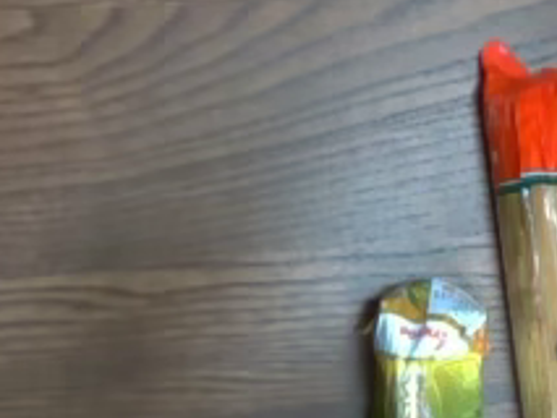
For the log: distance between the surface at x=432, y=173 and the surface at x=414, y=233?

about 0.030 m

For the log: distance between the surface at x=220, y=252 and the surface at x=103, y=288?

about 0.055 m

For the log: distance between the surface at x=490, y=317 and the surface at x=474, y=144?

about 0.084 m

